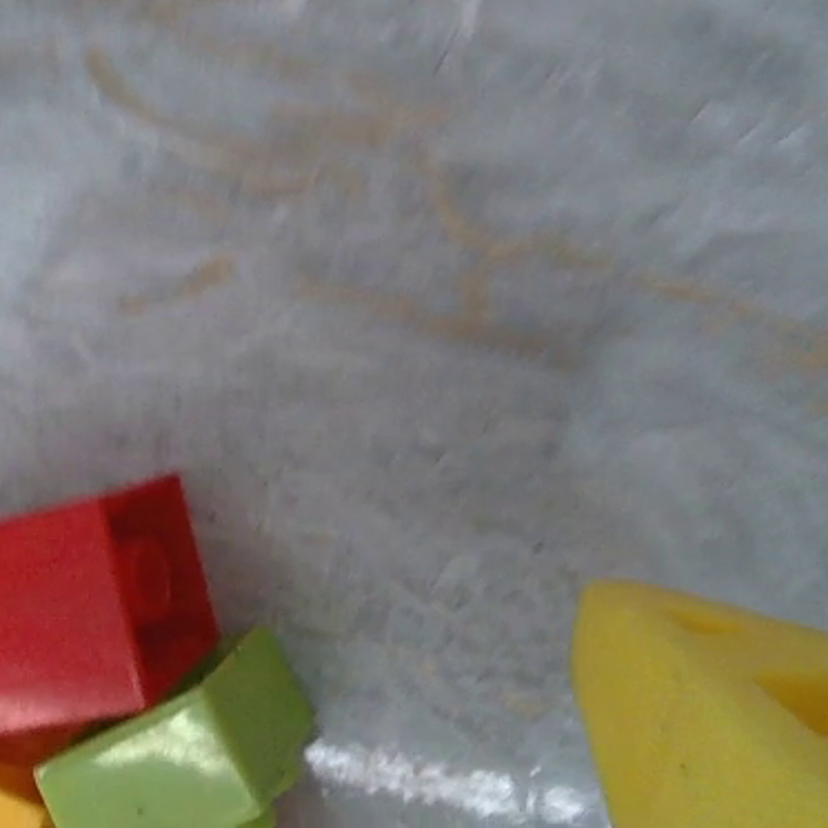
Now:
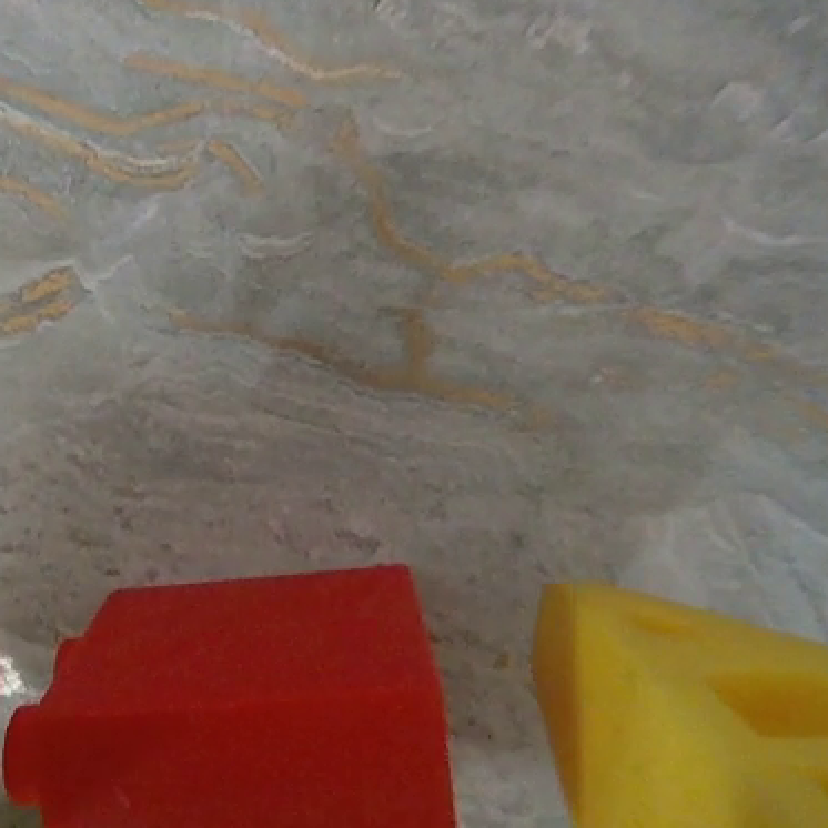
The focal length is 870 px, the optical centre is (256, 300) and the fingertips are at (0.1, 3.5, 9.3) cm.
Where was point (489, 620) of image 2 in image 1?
[528, 515]
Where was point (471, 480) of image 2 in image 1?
[513, 405]
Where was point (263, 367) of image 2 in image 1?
[359, 321]
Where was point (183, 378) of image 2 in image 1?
[302, 330]
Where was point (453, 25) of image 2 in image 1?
[495, 75]
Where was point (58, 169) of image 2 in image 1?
[221, 187]
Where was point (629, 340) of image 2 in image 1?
[635, 298]
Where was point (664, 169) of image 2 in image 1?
[657, 171]
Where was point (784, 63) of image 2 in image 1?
[751, 87]
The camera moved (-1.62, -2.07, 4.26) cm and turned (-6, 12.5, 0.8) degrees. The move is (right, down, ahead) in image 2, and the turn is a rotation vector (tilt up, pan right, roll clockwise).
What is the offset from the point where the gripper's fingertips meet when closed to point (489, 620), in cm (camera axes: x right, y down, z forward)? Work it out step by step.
In image 1: (528, 515)
Lens distortion: small
Corrected for the turn = (528, 515) rotated by (6, -12.5, -0.8) degrees = (329, 411)
Disparity in y = 411 − 620 = -209 px
Pixels from centre = 411 − 300 = 111 px
Depth = (focal length × move down − pixels from centre × move ahead) ÷ disparity = (870 × (-2.07) − 111 × 4.26) ÷ (-209) = (-1800.9 − 472.86) ÷ (-209) = -2273.76 ÷ (-209) = 10.9 cm
Right of the camera = (x − centre x) × depth ÷ focal length = (489 − 256) × 10.9 ÷ 870 = 2.9 cm
Down from the camera = (y − centre y) × depth ÷ focal length = (620 − 300) × 10.9 ÷ 870 = 4.0 cm
Offset = (right, down, depth) − fingertips = (2.9, 4.0, 10.9) − (0.1, 3.5, 9.3) = (2.8, 0.5, 1.6) cm
Would the fingertips close on that exact spot? maybe
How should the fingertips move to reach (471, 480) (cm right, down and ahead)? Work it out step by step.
In image 1: (513, 405)
Lens distortion: small
Corrected for the turn = (513, 405) rotated by (6, -12.5, -0.8) degrees = (316, 309)
Disparity in y = 309 − 480 = -171 px
Pixels from centre = 309 − 300 = 9 px
Depth = (focal length × move down − pixels from centre × move ahead) ÷ disparity = (870 × (-2.07) − 9 × 4.26) ÷ (-171) = (-1800.9 − 38.34) ÷ (-171) = -1839.24 ÷ (-171) = 10.8 cm
Right of the camera = (x − centre x) × depth ÷ focal length = (471 − 256) × 10.8 ÷ 870 = 2.7 cm
Down from the camera = (y − centre y) × depth ÷ focal length = (480 − 300) × 10.8 ÷ 870 = 2.2 cm
Offset = (right, down, depth) − fingertips = (2.7, 2.2, 10.8) − (0.1, 3.5, 9.3) = (2.6, -1.3, 1.5) cm
Would the fingertips close on that exact spot? no
